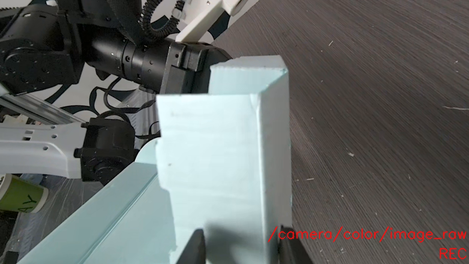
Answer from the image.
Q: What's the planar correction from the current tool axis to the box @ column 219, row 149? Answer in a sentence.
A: Aiming the tool tip at the box @ column 219, row 149 without moving forward requires 0.7 cm to the left and 3.7 cm up.
